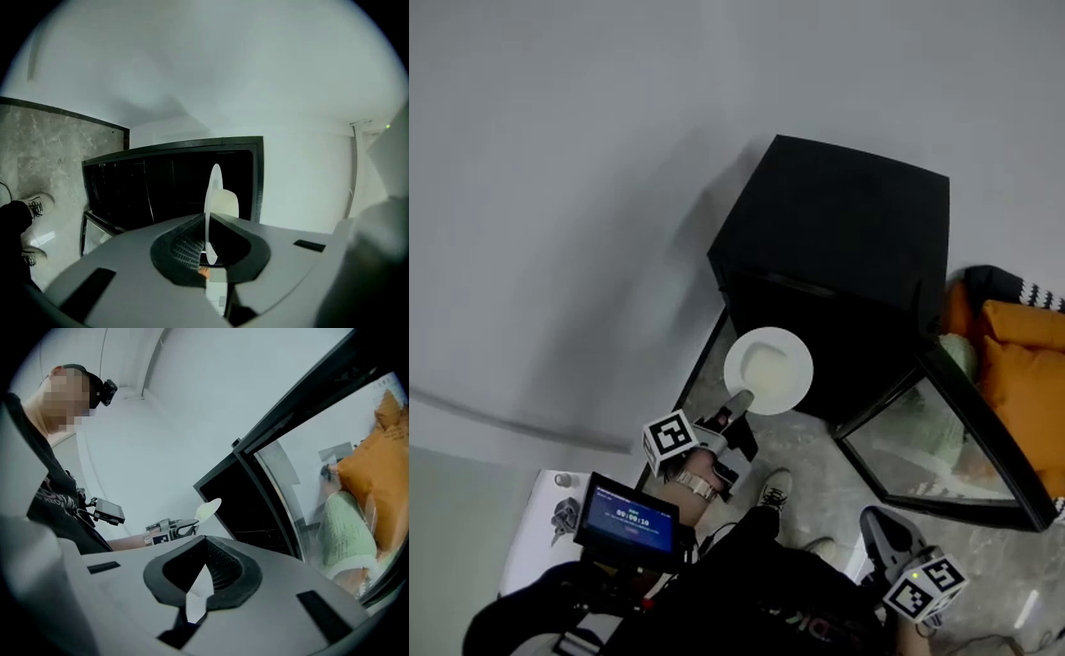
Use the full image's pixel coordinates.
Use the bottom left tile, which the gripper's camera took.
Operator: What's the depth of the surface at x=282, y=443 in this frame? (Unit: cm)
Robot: Roughly 14.7 cm.
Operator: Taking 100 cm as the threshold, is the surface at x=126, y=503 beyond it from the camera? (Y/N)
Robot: N.
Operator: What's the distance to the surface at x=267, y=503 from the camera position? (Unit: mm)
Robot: Roughly 254 mm.
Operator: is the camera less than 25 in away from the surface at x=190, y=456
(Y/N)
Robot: N.
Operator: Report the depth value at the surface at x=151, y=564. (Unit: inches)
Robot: Roughly 2.0 in.
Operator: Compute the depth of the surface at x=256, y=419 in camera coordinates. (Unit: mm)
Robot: Roughly 578 mm.
